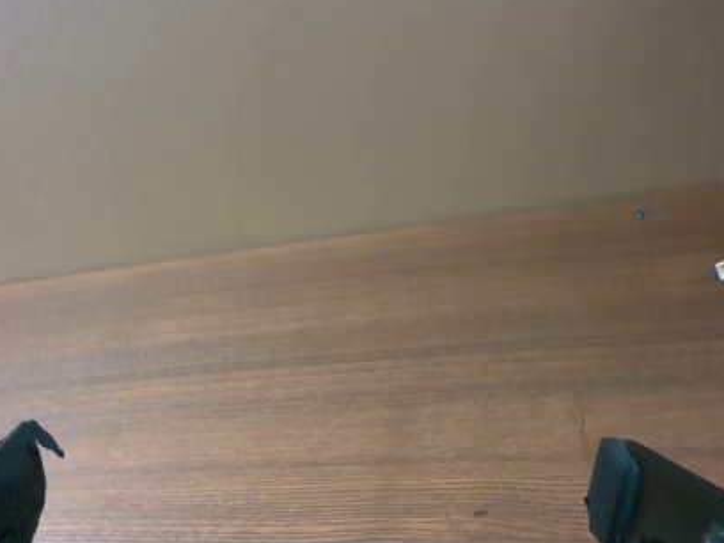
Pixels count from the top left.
Can you tell how far the point at (34, 201) is from the camera in inches? Roughly is fine. Digits only.
26
Tell me the distance between the point at (495, 0) and the point at (354, 48). [inches] Roughly is fine. Digits only.
5
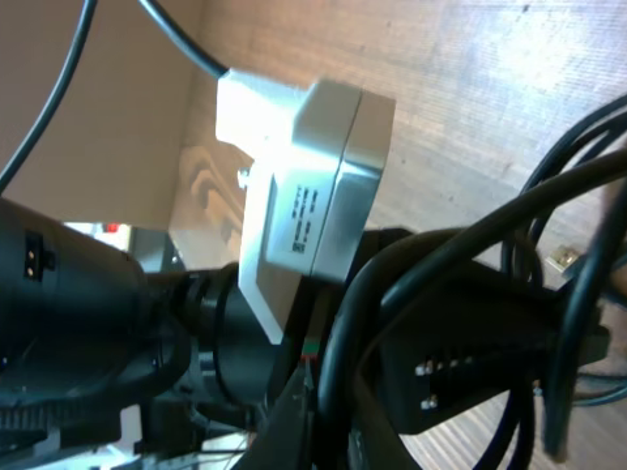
Can you tell how far the point at (167, 89) is from the camera in inches? Roughly is fine. Digits only.
33
Tell me the distance between the point at (109, 197) and the point at (434, 107). [inches] Roughly is fine. Digits only.
30
